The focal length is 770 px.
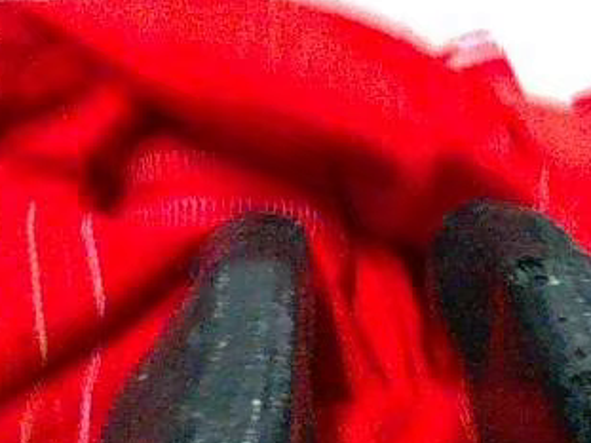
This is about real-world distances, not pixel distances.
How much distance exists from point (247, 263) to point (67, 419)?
38 millimetres

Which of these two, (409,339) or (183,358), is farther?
(409,339)

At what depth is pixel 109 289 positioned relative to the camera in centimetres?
11.0

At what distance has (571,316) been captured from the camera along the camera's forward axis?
6.8 cm

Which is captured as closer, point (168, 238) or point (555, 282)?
point (555, 282)

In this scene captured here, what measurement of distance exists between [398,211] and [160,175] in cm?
3.7

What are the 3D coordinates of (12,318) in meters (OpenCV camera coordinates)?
(-0.038, 0.013, 0.104)

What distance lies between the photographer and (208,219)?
113 mm

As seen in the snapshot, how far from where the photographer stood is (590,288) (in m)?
0.071

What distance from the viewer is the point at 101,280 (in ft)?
0.362

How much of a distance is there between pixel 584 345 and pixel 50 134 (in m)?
0.090

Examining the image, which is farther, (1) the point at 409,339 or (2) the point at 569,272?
(1) the point at 409,339

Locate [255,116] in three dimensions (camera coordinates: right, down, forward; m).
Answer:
(-0.006, -0.016, 0.115)

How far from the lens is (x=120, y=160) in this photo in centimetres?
12.2

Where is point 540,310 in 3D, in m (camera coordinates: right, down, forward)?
(0.022, 0.008, 0.070)

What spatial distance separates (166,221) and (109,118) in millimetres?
22

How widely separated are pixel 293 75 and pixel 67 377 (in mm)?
53

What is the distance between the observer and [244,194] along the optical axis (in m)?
0.116

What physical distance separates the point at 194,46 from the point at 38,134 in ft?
0.100

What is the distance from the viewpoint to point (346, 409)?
0.105 meters

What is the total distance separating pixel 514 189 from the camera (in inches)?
4.35
